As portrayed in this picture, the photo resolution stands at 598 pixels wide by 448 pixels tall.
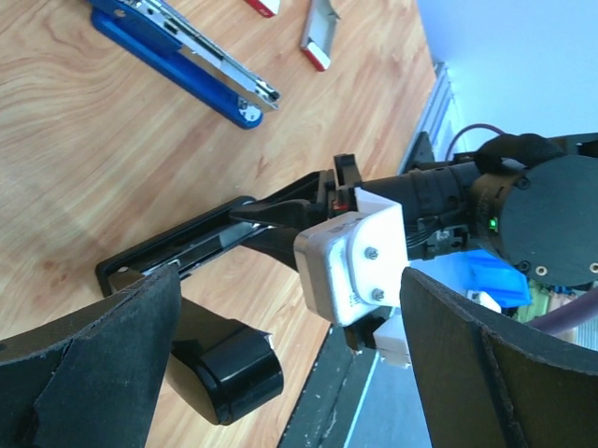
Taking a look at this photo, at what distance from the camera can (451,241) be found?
0.244 m

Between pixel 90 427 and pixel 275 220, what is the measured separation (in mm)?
199

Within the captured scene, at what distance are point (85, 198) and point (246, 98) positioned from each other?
0.144 meters

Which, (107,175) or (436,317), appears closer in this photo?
(436,317)

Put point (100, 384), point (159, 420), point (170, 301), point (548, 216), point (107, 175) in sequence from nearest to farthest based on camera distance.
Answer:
point (100, 384) < point (170, 301) < point (548, 216) < point (107, 175) < point (159, 420)

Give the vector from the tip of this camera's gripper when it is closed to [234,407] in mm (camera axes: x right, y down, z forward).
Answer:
(-20, 50, 0)

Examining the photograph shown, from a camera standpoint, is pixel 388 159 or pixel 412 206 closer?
pixel 412 206

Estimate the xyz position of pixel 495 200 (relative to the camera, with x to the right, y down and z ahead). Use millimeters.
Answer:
(90, -11, 186)

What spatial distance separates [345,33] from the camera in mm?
491

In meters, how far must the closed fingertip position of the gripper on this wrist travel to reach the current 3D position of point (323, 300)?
0.034

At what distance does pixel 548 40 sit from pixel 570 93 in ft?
0.382

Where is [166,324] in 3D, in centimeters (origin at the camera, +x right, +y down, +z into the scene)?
(-4.3, 3.3, 13.0)

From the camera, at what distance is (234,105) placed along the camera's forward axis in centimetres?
33.0

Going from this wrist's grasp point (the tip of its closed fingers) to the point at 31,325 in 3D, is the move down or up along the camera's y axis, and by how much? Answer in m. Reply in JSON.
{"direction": "down", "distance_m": 0.037}

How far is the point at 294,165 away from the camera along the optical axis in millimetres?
409

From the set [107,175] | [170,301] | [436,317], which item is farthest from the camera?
[107,175]

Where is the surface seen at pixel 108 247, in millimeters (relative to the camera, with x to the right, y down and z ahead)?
(-120, 15, 252)

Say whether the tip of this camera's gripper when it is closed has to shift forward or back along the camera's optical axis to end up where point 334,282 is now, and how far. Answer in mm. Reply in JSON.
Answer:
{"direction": "forward", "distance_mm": 20}

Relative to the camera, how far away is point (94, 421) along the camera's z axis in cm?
8.3

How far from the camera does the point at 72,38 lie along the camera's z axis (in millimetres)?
234

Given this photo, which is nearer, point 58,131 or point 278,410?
point 58,131

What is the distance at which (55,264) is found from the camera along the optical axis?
227mm

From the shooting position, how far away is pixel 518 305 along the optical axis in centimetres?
96.0

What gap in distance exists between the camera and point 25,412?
0.061 meters

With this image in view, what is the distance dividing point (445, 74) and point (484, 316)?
31.92 inches

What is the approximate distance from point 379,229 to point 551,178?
0.074 metres

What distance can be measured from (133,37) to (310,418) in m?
0.388
